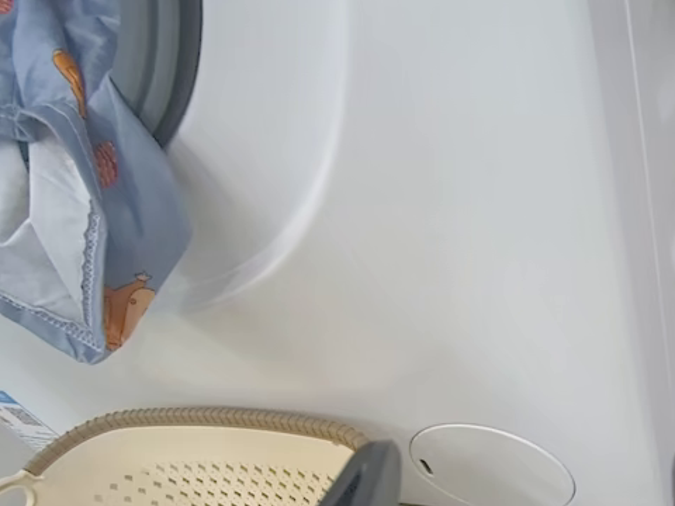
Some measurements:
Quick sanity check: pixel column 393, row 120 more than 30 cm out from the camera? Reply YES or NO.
NO.
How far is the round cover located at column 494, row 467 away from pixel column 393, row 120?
~22.0 cm.
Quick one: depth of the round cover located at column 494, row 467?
~37.3 cm.
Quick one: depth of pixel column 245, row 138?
~30.5 cm.
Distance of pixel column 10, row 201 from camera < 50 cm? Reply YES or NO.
YES.
